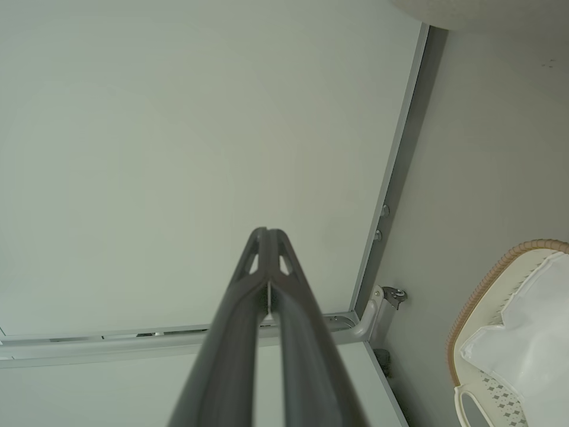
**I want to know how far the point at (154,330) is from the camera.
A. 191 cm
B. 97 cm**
B. 97 cm

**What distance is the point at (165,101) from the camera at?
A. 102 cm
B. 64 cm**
B. 64 cm

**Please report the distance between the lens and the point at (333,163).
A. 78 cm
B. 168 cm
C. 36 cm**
A. 78 cm

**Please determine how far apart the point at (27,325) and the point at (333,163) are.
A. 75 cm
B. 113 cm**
B. 113 cm

